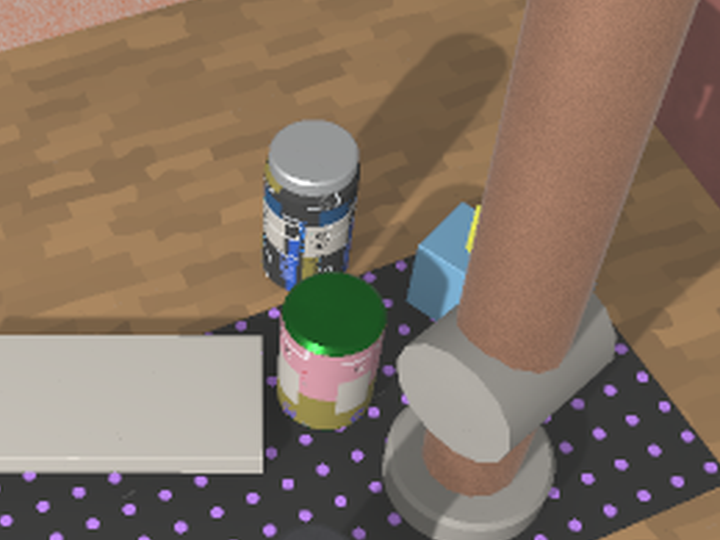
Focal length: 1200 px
- The surface at x=444, y=350 is how far from the camera?
- 74.0 cm
- what depth is the box at x=114, y=405 at
- 90.0 cm
- Compared with the surface at x=477, y=330, is the surface at x=452, y=281 farther from the camera?
- yes
- The surface at x=1, y=350 is it farther from camera than the surface at x=596, y=242?
- yes
- How far is the surface at x=261, y=455 from me, looking through this camera?
- 88.5 cm
- How much distance separates the camera from the surface at x=192, y=441?
- 88.7 cm
